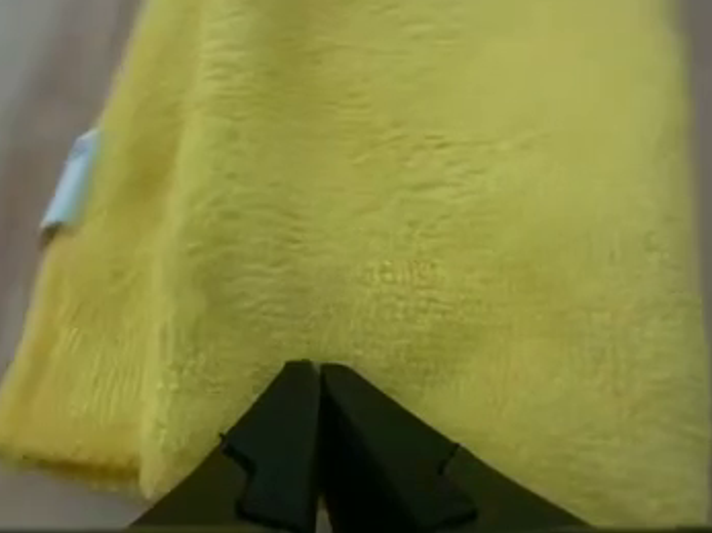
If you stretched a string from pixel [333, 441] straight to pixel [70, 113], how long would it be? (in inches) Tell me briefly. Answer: About 3.2 in apart.
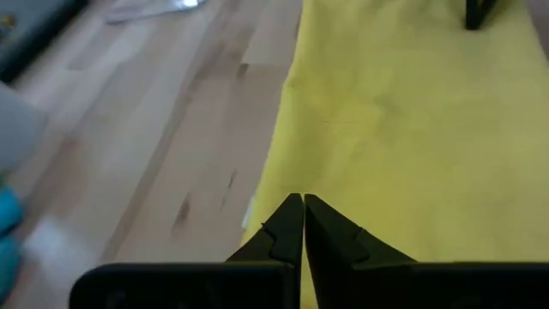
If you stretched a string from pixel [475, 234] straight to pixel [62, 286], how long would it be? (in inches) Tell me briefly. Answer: About 10.3 in apart.
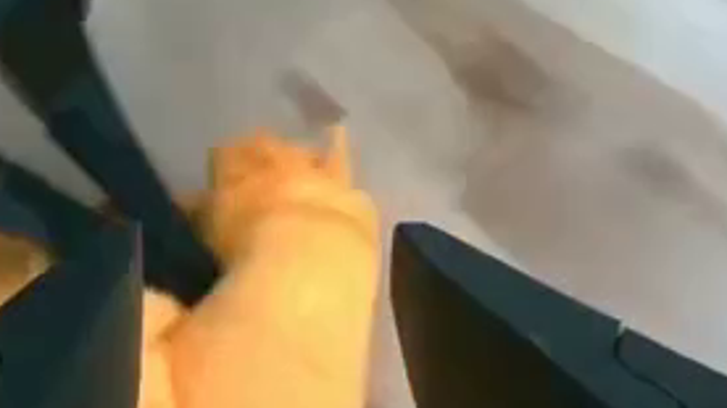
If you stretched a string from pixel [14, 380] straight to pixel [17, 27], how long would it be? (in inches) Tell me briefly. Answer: About 4.7 in apart.
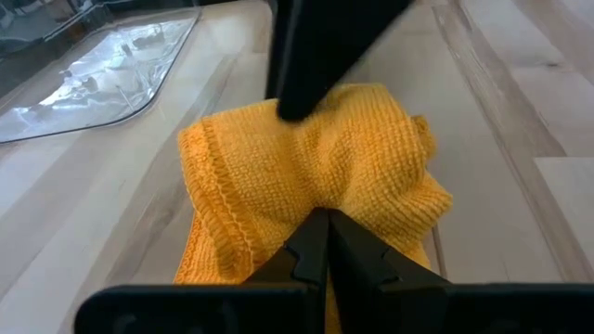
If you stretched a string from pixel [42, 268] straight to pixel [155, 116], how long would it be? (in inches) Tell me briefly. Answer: About 4.3 in apart.
